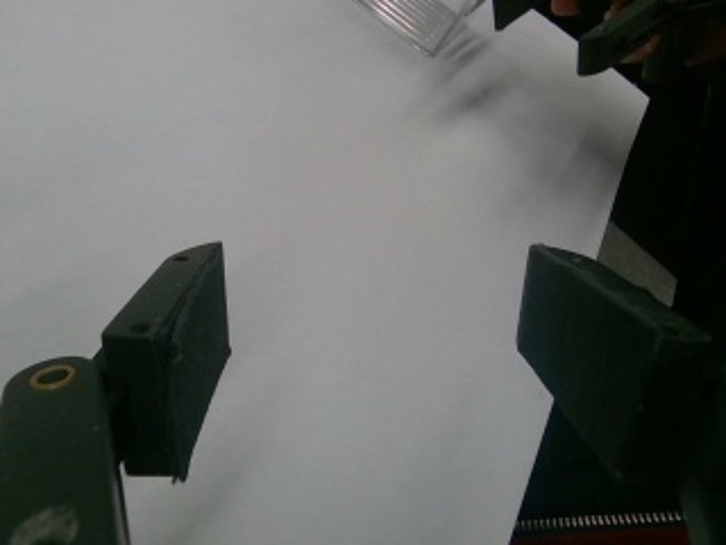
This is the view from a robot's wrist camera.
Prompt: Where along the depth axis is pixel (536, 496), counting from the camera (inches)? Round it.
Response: 8 inches

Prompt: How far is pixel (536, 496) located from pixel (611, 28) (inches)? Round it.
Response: 9 inches

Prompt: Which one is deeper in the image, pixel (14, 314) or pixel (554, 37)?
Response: pixel (554, 37)

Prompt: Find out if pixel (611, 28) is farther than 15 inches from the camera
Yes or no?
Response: no

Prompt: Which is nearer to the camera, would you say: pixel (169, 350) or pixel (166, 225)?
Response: pixel (169, 350)

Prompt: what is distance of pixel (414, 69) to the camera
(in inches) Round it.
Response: 13 inches

